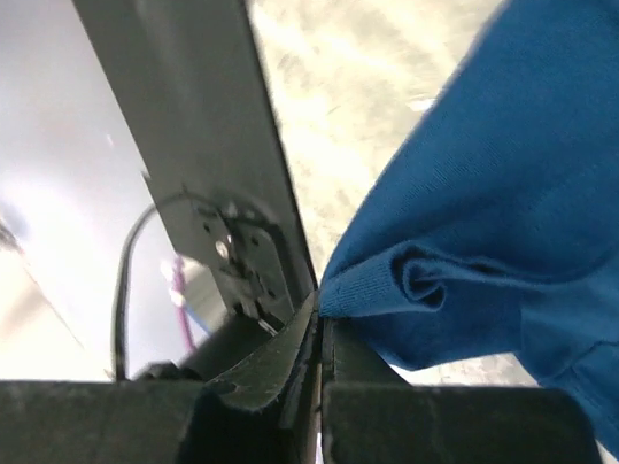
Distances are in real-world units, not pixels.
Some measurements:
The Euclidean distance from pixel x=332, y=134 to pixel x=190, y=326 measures 27.8 cm.
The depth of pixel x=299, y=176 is 22.3 cm.
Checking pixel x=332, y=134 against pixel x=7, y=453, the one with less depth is pixel x=7, y=453.
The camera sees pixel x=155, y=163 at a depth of 29.0 cm.
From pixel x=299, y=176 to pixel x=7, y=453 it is 19.6 cm.
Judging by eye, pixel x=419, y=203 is 14.0 cm from the camera.
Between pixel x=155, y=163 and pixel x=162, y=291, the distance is 15.3 cm.
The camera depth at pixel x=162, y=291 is 40.5 cm.
